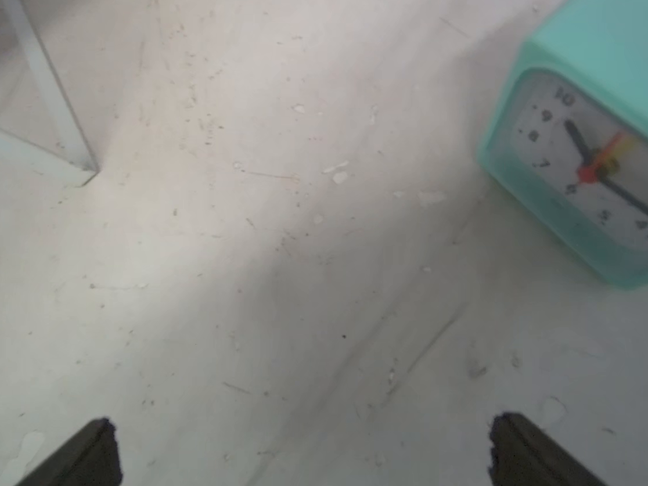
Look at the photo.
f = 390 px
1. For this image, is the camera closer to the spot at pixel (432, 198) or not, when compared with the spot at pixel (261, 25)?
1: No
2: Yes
2
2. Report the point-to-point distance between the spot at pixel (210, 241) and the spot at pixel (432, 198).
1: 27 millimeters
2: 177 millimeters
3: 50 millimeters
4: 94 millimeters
4
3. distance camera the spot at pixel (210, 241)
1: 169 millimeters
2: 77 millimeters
1
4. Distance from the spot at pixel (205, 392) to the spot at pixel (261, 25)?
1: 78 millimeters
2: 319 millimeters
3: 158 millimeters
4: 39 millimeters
3
